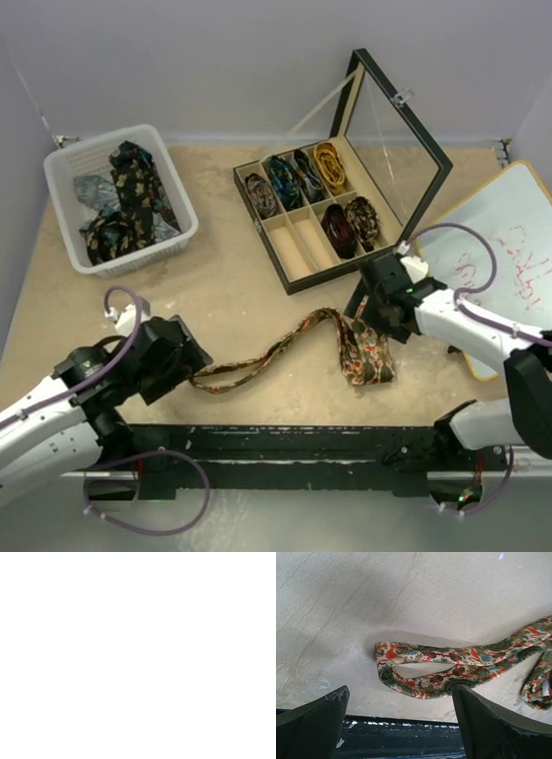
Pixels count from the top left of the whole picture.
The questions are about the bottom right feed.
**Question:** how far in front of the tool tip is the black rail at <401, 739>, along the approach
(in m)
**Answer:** 0.011m

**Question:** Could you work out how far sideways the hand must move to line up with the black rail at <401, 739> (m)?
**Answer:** left: 0.011m

